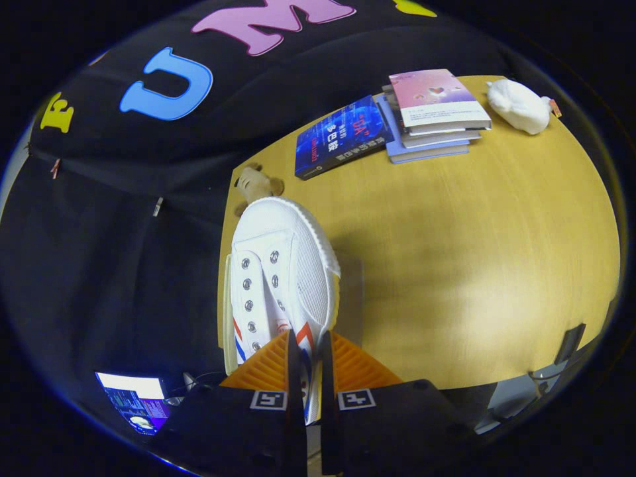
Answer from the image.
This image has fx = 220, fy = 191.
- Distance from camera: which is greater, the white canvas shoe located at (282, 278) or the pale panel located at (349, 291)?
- The pale panel
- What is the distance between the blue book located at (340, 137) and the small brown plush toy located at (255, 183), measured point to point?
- 29.0 centimetres
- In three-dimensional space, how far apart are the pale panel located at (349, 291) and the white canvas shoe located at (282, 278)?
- 24.1 centimetres
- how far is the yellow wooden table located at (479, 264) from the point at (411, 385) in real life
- 30.4 centimetres
